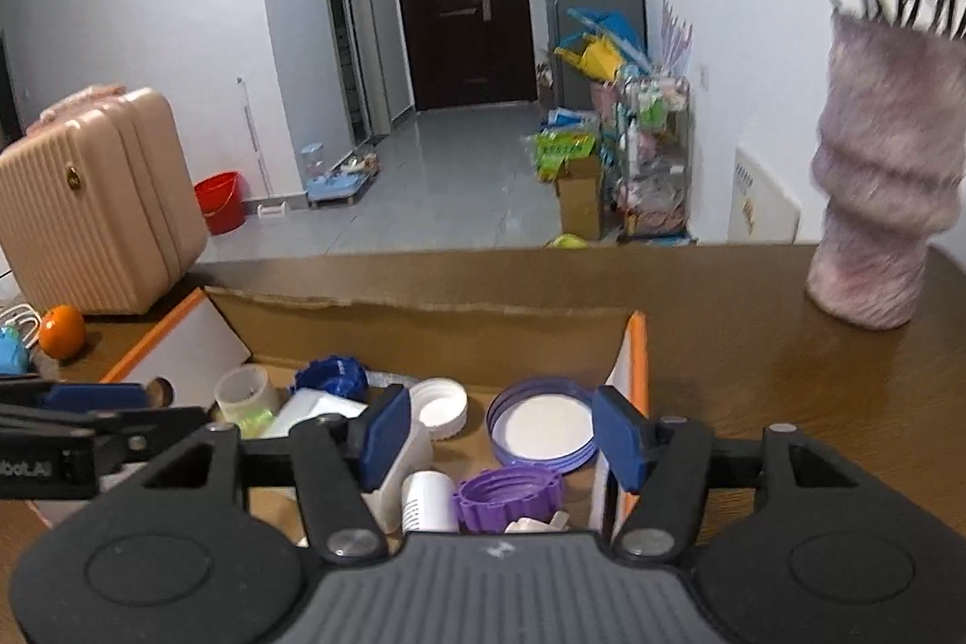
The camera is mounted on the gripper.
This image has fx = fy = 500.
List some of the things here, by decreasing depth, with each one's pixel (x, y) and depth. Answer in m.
- red bucket: [219, 196], 2.623 m
- cardboard box: [578, 181], 1.997 m
- cardboard box: [488, 350], 0.314 m
- purple plastic lid: [518, 393], 0.310 m
- white bottle cap: [441, 404], 0.303 m
- blue rimmed round lid: [545, 422], 0.292 m
- purple plastic lid: [487, 502], 0.231 m
- white bottle cap: [429, 505], 0.225 m

